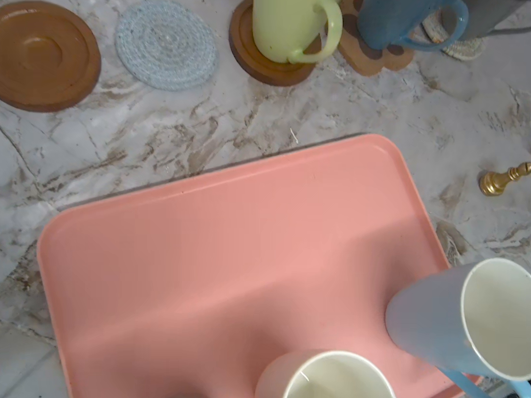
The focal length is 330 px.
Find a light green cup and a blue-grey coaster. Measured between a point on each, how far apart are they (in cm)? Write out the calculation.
Light green cup: pixel (285, 3), depth ≈ 29.8 cm
Blue-grey coaster: pixel (164, 41), depth ≈ 34.9 cm
Offset across the image ≈ 12.1 cm
Depth offset = 34.9 - 29.8 = 5.1 cm
Total distance = √(offset across the image² + depth offset²) = √(12.1² + 5.1²) = 13.1 cm
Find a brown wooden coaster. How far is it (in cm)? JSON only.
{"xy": [34, 45], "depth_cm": 31.7}
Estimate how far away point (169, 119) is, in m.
0.34
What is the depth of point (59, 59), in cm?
31.9
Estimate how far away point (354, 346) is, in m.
0.32
